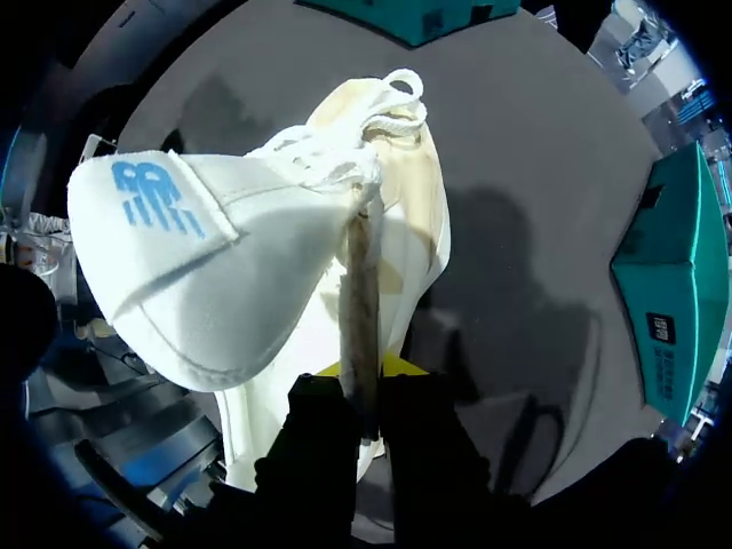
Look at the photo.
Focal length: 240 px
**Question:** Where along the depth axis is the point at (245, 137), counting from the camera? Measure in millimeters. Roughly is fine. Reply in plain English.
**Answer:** Around 270 mm.

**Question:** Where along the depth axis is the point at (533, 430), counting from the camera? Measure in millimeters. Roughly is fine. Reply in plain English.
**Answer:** Around 205 mm.

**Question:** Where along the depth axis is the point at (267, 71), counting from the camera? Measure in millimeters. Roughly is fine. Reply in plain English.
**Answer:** Around 271 mm.

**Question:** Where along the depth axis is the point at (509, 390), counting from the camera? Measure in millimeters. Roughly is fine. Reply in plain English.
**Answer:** Around 215 mm.

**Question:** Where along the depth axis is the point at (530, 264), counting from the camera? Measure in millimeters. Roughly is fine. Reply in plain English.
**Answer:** Around 216 mm.

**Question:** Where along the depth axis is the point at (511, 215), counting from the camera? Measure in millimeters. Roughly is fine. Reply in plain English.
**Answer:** Around 219 mm.

